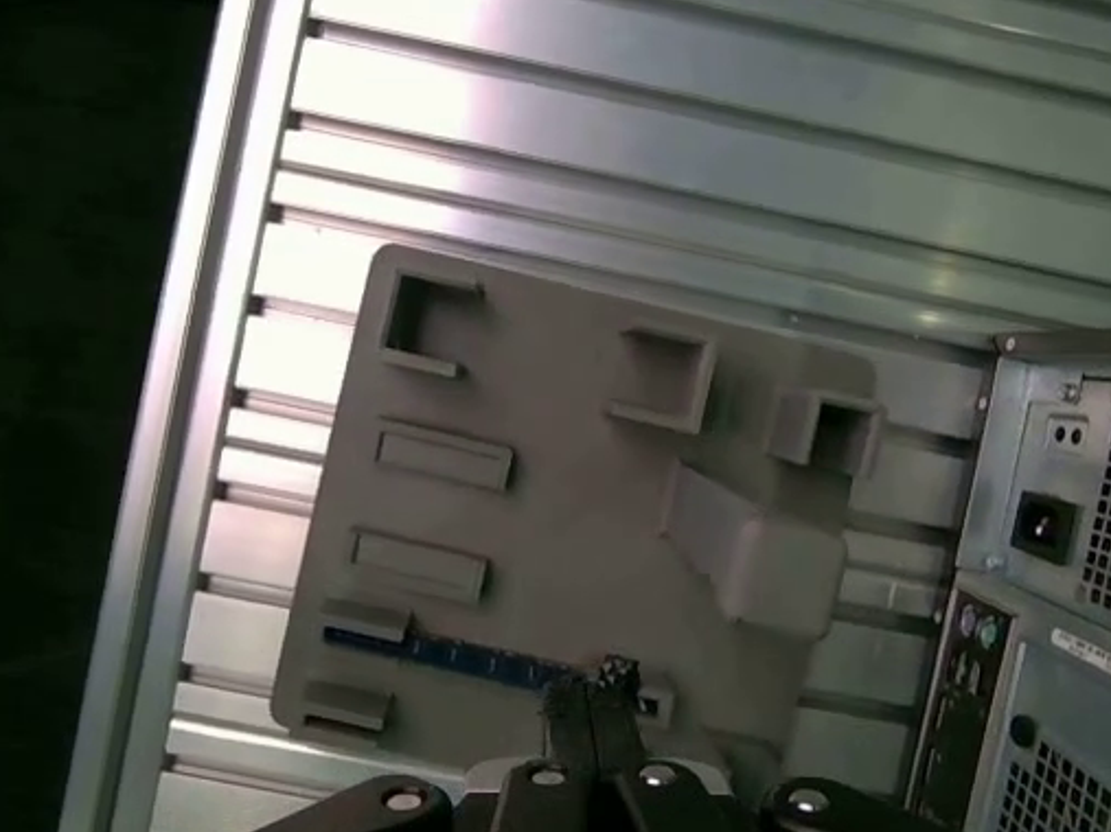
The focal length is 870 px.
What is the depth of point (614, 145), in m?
0.37
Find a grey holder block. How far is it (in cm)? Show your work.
Location: (776, 570)
Edges: (722, 611), (766, 515)
Apparent size = √((766 − 722)² + (611 − 515)²) = 106 px
Real size ≈ 2.8 cm
Depth = focal length × real size ÷ apparent size = 870 × 2.8 ÷ 106 = 23.0 cm
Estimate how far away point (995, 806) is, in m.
0.31
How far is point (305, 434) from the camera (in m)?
0.37
